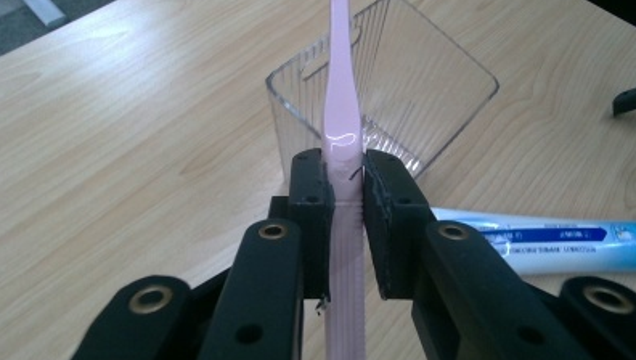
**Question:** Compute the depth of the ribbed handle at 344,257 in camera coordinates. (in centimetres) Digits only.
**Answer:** 10.1

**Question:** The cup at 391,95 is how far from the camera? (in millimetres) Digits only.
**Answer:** 276

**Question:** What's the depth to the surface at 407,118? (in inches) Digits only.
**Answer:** 11.0

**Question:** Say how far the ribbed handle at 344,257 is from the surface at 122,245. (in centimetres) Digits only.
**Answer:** 21.7

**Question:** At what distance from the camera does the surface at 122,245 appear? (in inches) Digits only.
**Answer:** 10.0

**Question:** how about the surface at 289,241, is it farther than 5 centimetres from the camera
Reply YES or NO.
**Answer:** YES

